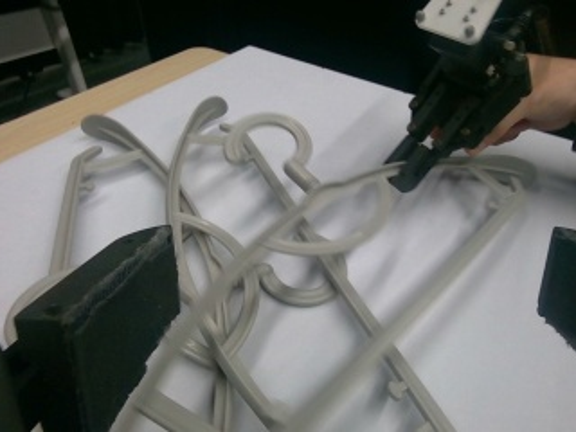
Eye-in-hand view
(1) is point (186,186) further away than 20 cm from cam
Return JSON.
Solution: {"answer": true}
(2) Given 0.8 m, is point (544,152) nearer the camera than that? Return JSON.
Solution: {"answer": true}
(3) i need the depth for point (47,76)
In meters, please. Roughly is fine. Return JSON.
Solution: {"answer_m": 1.93}
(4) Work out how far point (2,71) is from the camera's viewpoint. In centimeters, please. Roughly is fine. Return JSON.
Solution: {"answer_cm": 182}
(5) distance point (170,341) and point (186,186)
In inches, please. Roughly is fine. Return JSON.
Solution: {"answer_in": 6}
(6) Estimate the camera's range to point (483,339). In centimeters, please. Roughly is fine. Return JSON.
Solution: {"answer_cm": 25}
